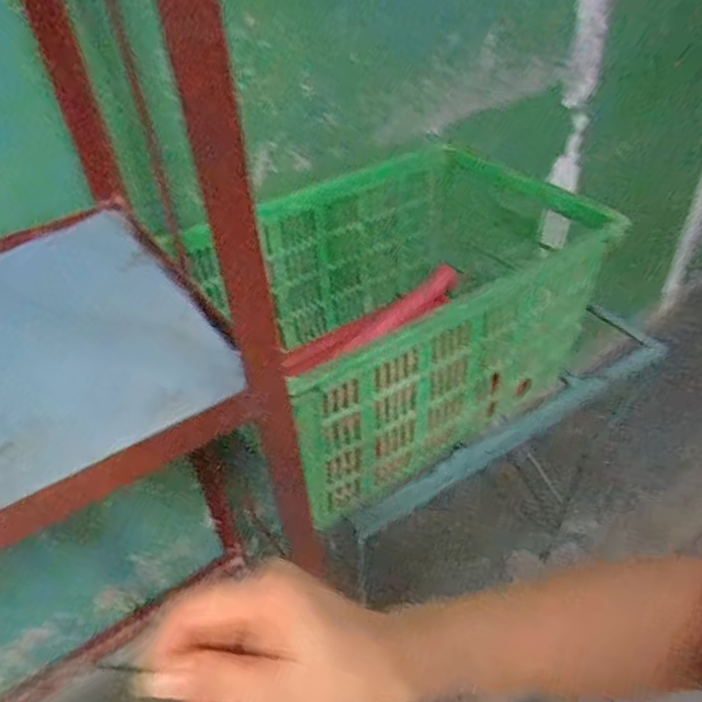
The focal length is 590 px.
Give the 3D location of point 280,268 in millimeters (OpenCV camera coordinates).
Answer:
(-130, -151, 1085)

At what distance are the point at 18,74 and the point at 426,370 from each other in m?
0.622

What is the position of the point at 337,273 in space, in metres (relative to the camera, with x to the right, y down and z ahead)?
(-0.026, -0.154, 1.171)

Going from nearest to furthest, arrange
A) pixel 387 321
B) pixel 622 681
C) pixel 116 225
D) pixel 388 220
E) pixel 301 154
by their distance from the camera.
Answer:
pixel 622 681 → pixel 116 225 → pixel 301 154 → pixel 388 220 → pixel 387 321

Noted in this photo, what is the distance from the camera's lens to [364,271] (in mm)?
1206

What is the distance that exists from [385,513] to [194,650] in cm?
72.2

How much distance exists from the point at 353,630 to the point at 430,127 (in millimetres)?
1106

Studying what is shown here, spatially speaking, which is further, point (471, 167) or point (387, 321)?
point (387, 321)

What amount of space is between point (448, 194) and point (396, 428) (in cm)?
53.0

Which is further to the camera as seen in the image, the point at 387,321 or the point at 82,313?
the point at 387,321

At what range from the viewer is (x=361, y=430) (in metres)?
0.803

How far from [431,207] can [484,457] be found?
49.1 centimetres

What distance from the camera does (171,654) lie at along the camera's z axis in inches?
9.80

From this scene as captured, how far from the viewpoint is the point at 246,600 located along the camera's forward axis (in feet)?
0.845

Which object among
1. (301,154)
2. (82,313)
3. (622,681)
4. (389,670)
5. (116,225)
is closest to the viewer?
(389,670)

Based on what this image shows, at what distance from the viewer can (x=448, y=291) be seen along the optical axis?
123.8cm

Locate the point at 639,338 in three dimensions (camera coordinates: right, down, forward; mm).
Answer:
(602, -26, 1224)

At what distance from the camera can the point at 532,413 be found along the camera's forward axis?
1083 millimetres

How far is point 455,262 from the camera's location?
128.8cm

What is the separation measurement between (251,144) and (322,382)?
1.569 ft

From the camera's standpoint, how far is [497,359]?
0.945m

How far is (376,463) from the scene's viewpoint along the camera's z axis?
0.867m

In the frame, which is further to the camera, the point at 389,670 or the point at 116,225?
the point at 116,225
